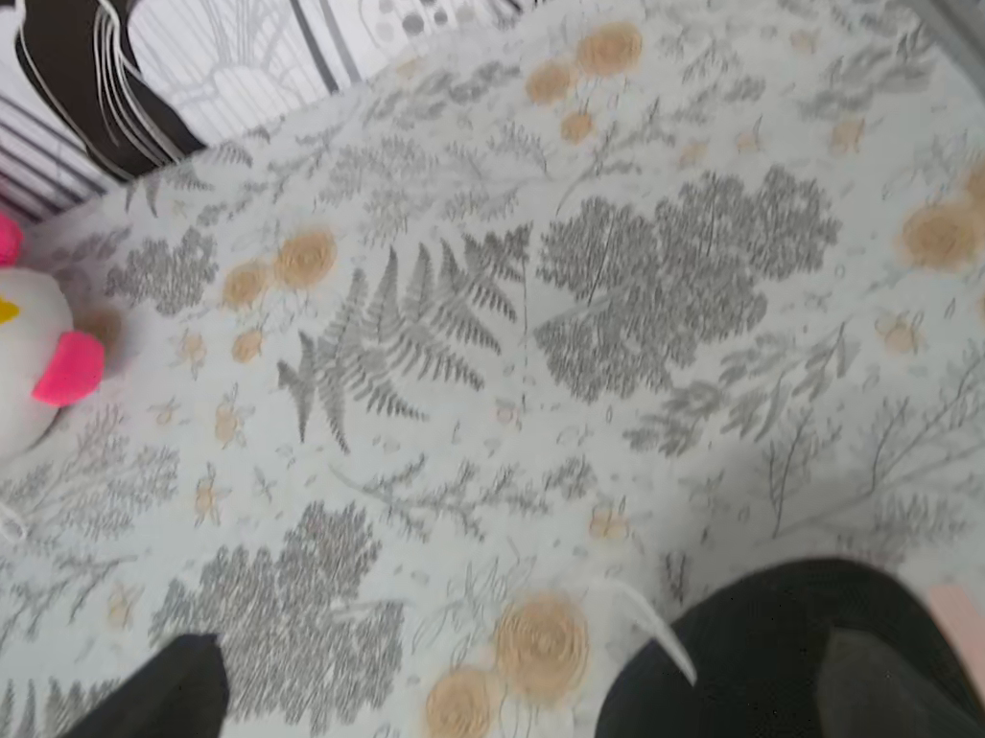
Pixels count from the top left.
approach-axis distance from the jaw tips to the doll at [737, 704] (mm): 41
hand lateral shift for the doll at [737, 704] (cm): right: 5.3
